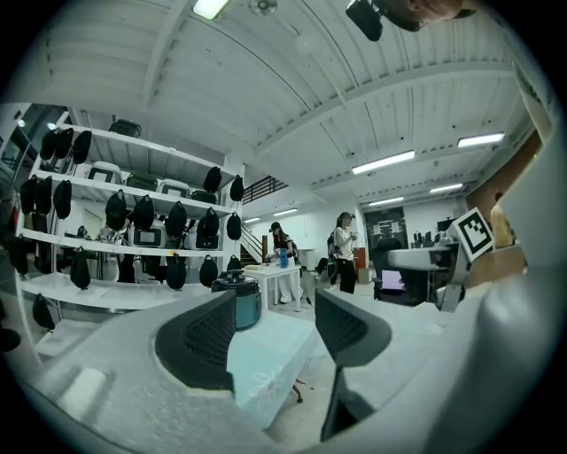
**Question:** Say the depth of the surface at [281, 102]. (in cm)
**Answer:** 141.6 centimeters.

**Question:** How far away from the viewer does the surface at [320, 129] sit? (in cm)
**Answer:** 186.3 centimeters.

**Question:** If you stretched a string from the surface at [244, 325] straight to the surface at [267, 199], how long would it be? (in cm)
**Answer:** 483.8 centimeters.

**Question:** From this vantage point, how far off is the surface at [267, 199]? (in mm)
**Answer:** 5112 millimeters.

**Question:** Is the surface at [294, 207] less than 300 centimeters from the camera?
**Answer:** No.

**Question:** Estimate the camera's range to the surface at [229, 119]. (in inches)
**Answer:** 64.3 inches.

